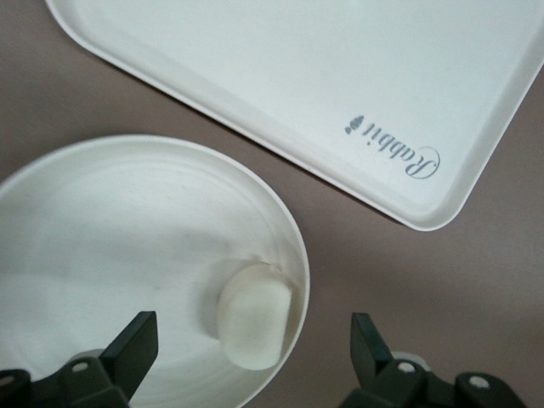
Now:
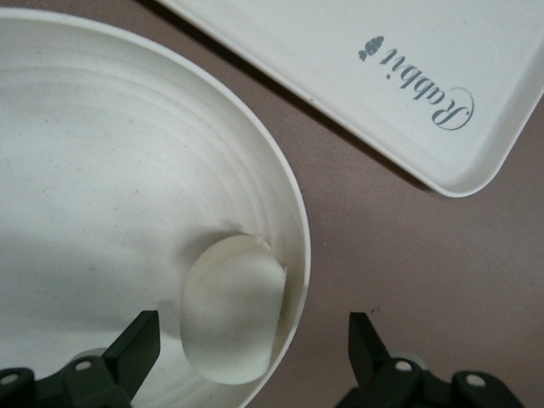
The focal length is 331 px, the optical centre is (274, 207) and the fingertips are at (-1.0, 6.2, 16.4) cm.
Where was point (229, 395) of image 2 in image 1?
[251, 380]
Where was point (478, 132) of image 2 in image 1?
[444, 178]
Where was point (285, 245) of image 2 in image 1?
[291, 270]
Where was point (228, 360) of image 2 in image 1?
[251, 353]
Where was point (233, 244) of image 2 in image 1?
[254, 270]
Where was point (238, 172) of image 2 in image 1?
[257, 220]
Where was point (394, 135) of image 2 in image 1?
[375, 186]
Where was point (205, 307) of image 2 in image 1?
[235, 314]
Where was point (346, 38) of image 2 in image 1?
[335, 119]
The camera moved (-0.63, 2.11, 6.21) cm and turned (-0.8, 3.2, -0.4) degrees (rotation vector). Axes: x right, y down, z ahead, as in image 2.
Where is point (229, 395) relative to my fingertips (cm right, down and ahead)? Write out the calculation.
In image 1: (251, 380)
Lens distortion: small
Corrected for the turn = (251, 380) rotated by (0.8, -3.2, 0.4) degrees = (231, 375)
Shift in y = 375 - 395 = -20 px
Pixels from centre = 375 - 207 = 168 px
Depth = (focal length · move down - pixels from centre · move ahead) / shift = (331 · 2.11 - 168 · 6.21) / (-20) = (698.41 - 1043.28) / (-20) = -344.87 / (-20) = 17.2 cm
Right of the camera = (x - centre x) · depth / focal length = (229 - 274) · 17.2 / 331 = -2.3 cm
Down from the camera = (y - centre y) · depth / focal length = (395 - 207) · 17.2 / 331 = 9.8 cm
From the fingertips = (right, down, depth) - fingertips = (-2.3, 9.8, 17.2) - (-1.0, 6.2, 16.4) = (-1.3, 3.6, 0.8) cm
Between the fingers? no
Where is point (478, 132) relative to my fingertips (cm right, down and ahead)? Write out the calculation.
In image 1: (444, 178)
Lens distortion: small
Corrected for the turn = (444, 178) rotated by (0.8, -3.2, 0.4) degrees = (422, 175)
Shift in x = 422 - 478 = -56 px
Pixels from centre = 422 - 274 = 148 px
Depth = (focal length · move right - pixels from centre · move ahead) / shift = (331 · (-0.63) - 148 · 6.21) / (-56) = (-208.53 - 919.08) / (-56) = -1127.61 / (-56) = 20.1 cm
Right of the camera ≈ 12.5 cm
Down from the camera ≈ -4.7 cm
From the fingertips = (right, down, depth) - fingertips = (12.5, -4.7, 20.1) - (-1.0, 6.2, 16.4) = (13.5, -10.9, 3.7) cm
Between the fingers? no
